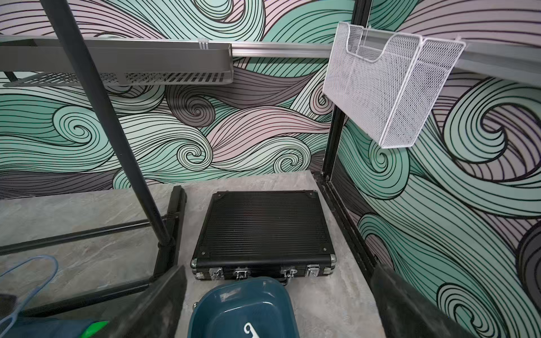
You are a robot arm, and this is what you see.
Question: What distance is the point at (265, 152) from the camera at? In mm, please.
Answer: 680 mm

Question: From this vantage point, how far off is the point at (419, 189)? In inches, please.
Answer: 14.1 in

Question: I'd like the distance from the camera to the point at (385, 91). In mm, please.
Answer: 303 mm

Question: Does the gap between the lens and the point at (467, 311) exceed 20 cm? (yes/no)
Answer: Yes

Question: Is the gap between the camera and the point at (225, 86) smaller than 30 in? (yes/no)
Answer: Yes

